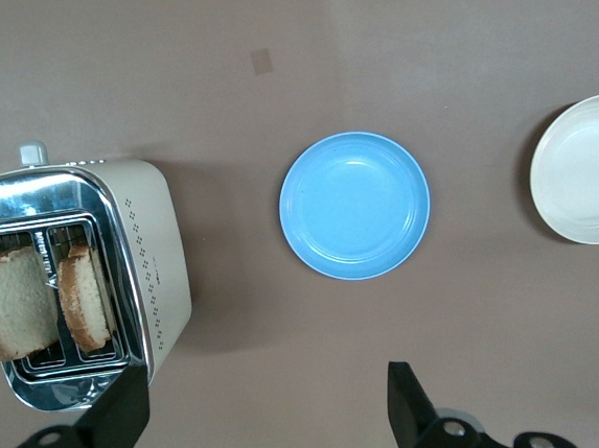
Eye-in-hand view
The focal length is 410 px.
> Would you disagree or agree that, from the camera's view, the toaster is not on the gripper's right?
agree
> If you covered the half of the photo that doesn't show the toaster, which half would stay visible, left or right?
left
